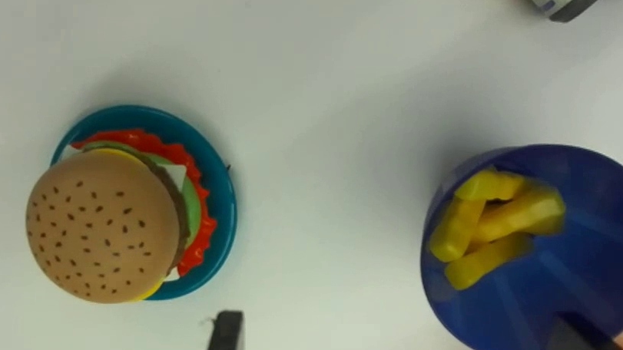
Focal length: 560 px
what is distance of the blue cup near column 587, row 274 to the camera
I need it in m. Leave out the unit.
0.219
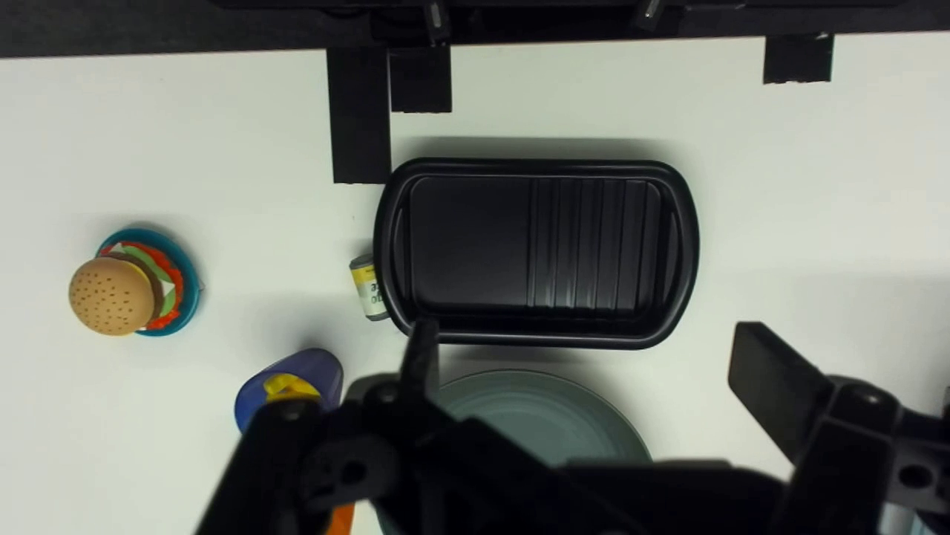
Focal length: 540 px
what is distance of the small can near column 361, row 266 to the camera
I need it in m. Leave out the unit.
0.450
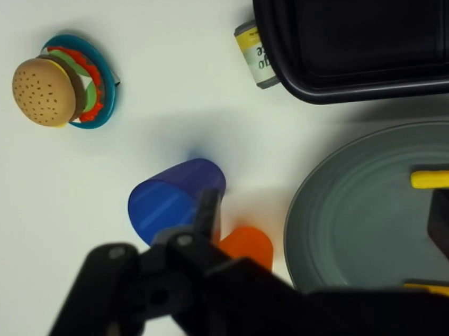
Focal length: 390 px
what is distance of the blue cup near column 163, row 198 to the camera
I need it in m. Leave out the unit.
0.333
